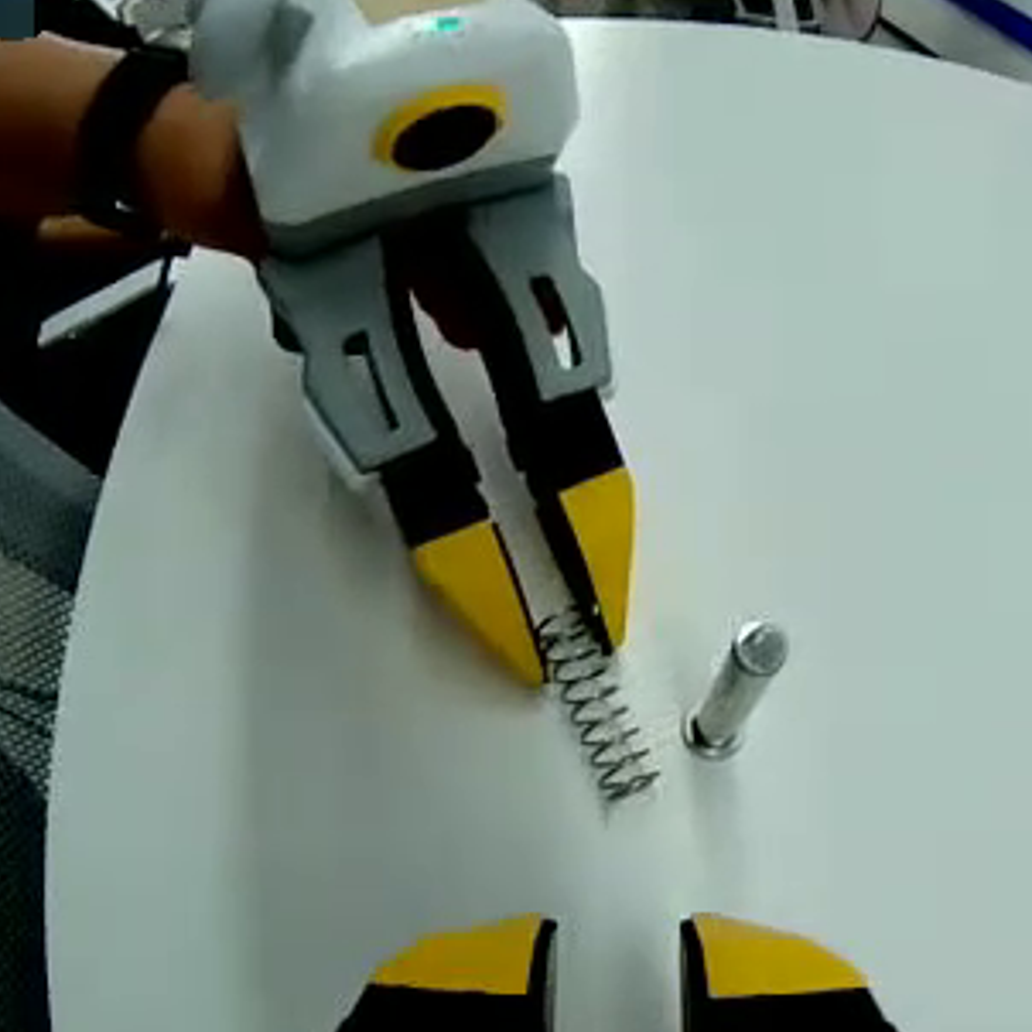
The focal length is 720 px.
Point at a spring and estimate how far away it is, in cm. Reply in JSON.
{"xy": [582, 674], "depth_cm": 19.8}
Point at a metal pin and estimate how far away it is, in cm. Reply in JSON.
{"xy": [756, 657], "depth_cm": 14.3}
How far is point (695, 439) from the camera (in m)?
0.247
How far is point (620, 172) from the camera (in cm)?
34.3
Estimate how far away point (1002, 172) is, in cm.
40.7
